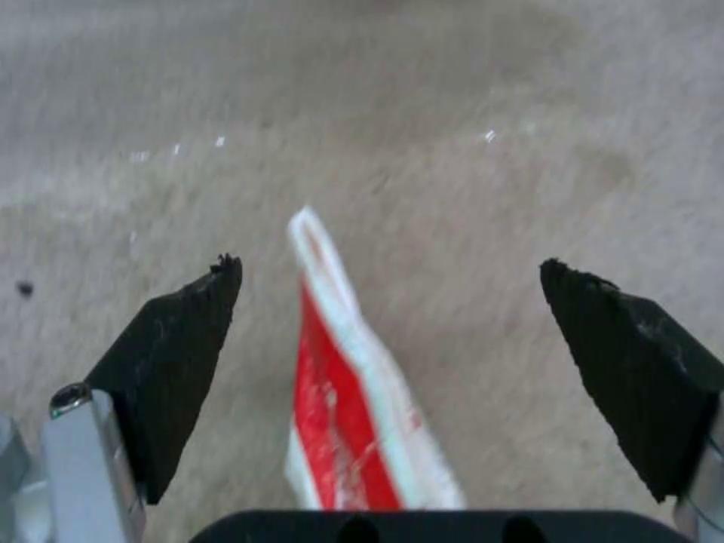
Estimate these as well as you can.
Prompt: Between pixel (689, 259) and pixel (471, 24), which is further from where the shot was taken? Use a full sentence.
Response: Between pixel (471, 24) and pixel (689, 259), the one lying at greater depth is pixel (471, 24).

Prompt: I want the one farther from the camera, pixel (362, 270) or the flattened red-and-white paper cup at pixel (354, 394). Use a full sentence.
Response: From the camera's viewpoint, the farther of pixel (362, 270) and the flattened red-and-white paper cup at pixel (354, 394) is pixel (362, 270).

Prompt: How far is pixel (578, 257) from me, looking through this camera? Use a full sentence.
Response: Pixel (578, 257) is at a depth of 26.3 cm.

